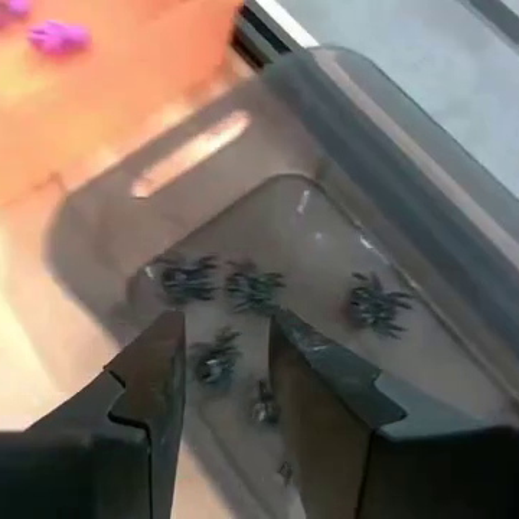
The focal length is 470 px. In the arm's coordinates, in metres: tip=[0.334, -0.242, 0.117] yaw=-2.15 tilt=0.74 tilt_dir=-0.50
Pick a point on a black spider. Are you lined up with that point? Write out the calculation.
Black spider: at (372, 304)
Going straight down, the gripper lands at: (234, 389)
Offset right in the picture ≈ 0.067 m
Offset up in the picture ≈ 0.039 m
Picture right, in the arm's axes = (cos(yaw), sin(yaw)) = (cos(-2.15), sin(-2.15)) = (-0.547, -0.837)
Picture up, in the arm's axes = (-sin(yaw), cos(yaw)) = (0.837, -0.547)
Move = offset right * picture right + offset up * picture up = 0.067 * (-0.547, -0.837) + 0.039 * (0.837, -0.547) = (-0.004, -0.077) m
New position = tip + move = (0.334, -0.242) + (-0.004, -0.077) = (0.330, -0.319) m
Distance to move = sqrt((-0.004)^2 + (-0.077)^2) = 0.077 m
Lined up (within 0.02 m)? 0.077 >= 0.02, so no
